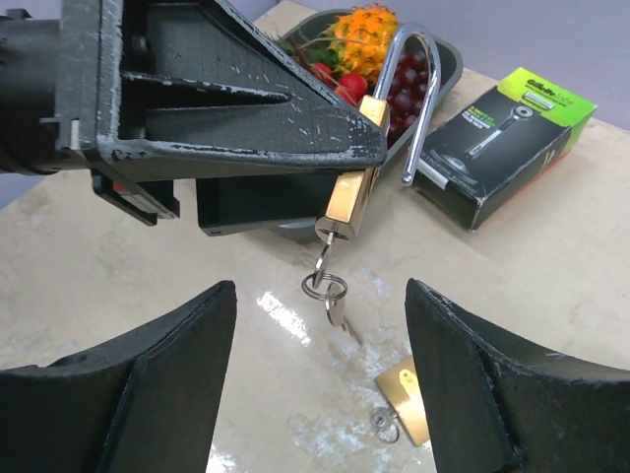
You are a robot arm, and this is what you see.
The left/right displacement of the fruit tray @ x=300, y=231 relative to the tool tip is 2.2 centimetres to the left.
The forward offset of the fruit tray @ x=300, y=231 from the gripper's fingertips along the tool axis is 18.7 centimetres.
